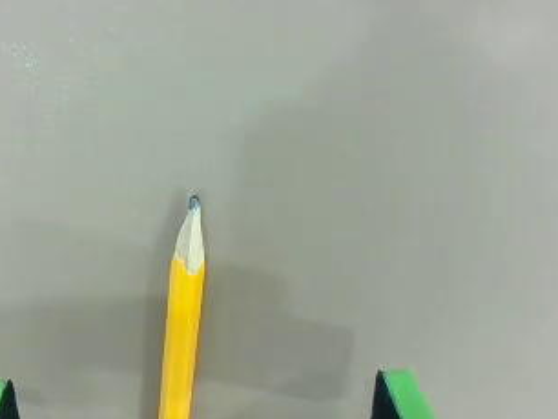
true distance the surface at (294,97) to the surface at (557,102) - 62 mm
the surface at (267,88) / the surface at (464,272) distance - 66 mm
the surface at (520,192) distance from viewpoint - 151 mm
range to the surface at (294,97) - 138 mm
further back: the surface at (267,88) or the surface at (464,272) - the surface at (464,272)
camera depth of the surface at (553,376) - 173 mm
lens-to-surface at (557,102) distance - 143 mm
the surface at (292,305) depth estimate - 156 mm
